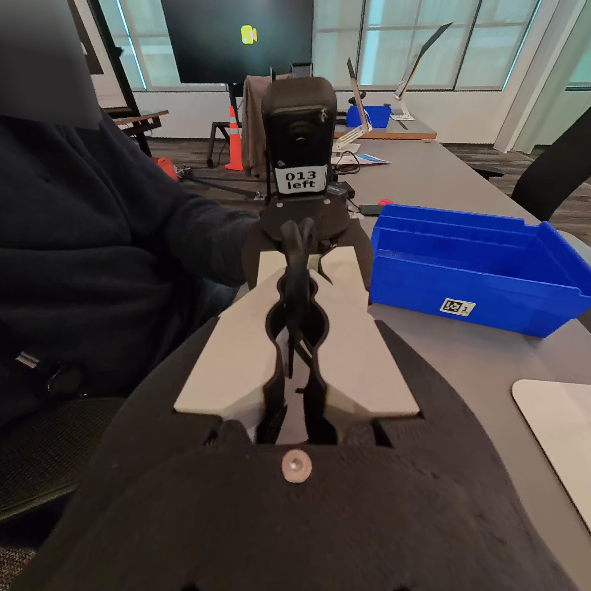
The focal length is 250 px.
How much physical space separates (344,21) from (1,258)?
5331 millimetres

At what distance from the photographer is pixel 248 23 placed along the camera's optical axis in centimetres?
269.8

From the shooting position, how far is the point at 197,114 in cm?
439.2

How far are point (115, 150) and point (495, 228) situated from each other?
2.058ft

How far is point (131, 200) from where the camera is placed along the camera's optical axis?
338 millimetres

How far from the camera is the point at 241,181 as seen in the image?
308.3 cm

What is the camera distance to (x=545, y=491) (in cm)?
23.9

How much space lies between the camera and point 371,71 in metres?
3.933

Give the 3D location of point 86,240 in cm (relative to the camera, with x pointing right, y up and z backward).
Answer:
(-22.7, 5.9, -27.0)

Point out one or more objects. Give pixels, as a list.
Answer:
- blue bin (479, 271)

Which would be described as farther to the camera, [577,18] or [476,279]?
[577,18]

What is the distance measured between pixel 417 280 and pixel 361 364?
339mm

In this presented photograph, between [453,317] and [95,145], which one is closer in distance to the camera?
[95,145]

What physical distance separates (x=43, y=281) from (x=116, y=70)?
29.09 inches

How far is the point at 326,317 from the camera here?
0.095m

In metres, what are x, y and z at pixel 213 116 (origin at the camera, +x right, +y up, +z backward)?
(-1.455, 3.158, -4.383)

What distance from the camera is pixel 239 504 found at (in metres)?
0.044

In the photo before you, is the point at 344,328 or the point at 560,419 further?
the point at 560,419
